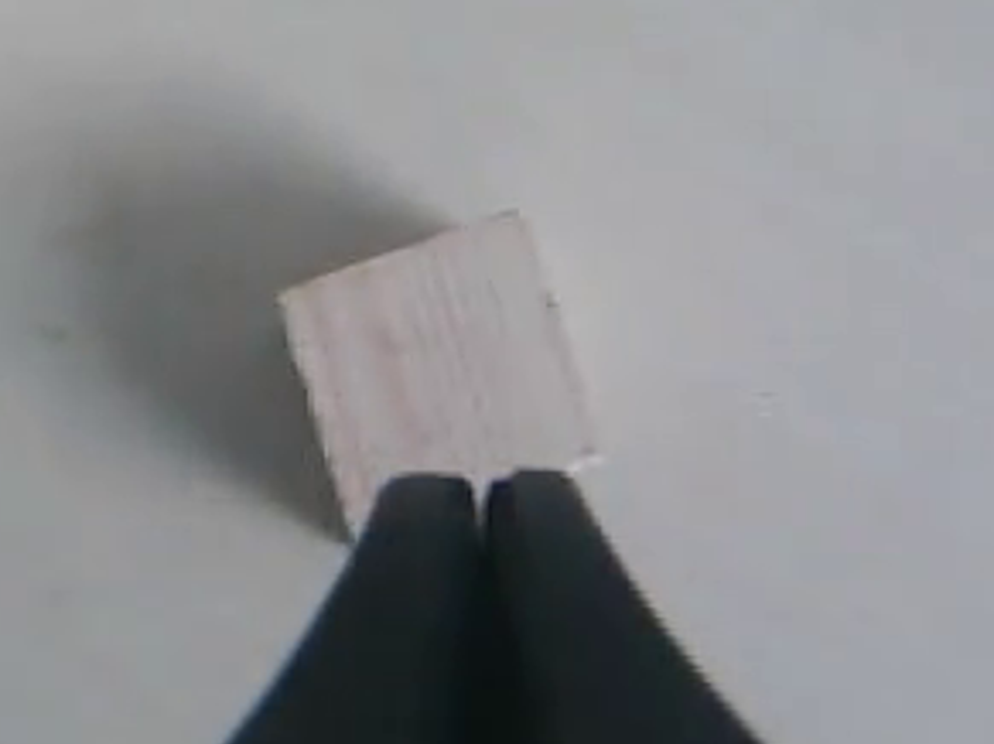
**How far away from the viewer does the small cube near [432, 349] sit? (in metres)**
About 0.312 metres

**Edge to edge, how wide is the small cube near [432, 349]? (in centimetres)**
About 4.9 centimetres

